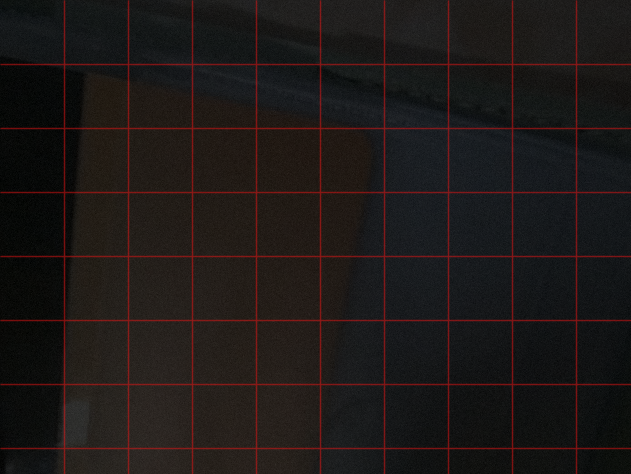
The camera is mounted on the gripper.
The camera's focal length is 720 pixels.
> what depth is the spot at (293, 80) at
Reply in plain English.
The spot at (293, 80) has a depth from the camera of 89 mm.
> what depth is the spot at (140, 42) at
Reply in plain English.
Measured from the camera, the spot at (140, 42) is 99 mm away.
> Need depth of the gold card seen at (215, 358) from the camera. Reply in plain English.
The scene depth at the gold card seen at (215, 358) is 93 mm.
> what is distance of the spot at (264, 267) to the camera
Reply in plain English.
The scene depth at the spot at (264, 267) is 89 mm.
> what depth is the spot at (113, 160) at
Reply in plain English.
Measured from the camera, the spot at (113, 160) is 92 mm away.
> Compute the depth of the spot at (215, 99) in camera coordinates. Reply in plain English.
In this image, the depth of the spot at (215, 99) is roughly 88 mm.
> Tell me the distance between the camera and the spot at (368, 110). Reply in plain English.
By my estimate, the spot at (368, 110) is 84 mm from the camera.
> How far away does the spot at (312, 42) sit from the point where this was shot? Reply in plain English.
The spot at (312, 42) sits 92 mm from the camera.
